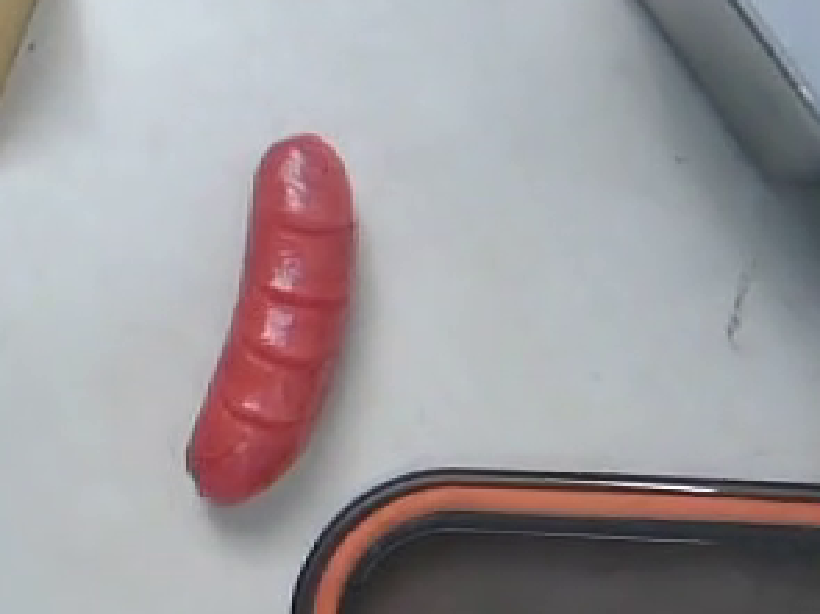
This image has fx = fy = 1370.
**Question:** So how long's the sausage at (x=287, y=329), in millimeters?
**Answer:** 92mm.

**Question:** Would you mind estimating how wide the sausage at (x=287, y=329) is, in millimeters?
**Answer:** 28mm.

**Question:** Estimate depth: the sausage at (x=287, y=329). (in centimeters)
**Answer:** 33.2cm.

